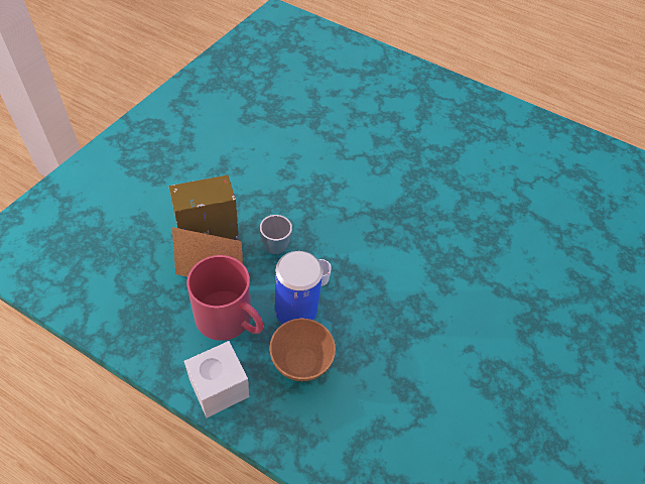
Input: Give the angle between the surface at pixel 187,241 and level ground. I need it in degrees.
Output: approx. 77 degrees
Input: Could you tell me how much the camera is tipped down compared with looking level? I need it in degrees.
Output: approx. 54 degrees
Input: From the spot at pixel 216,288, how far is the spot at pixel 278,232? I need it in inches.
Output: approx. 5.9 in
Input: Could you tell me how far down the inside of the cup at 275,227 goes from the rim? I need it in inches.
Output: approx. 1.9 in
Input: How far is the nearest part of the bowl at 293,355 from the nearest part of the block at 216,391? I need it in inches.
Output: approx. 1.7 in
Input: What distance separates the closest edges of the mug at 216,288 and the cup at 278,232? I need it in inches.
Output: approx. 3.4 in
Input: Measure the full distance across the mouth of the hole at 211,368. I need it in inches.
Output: approx. 1.2 in
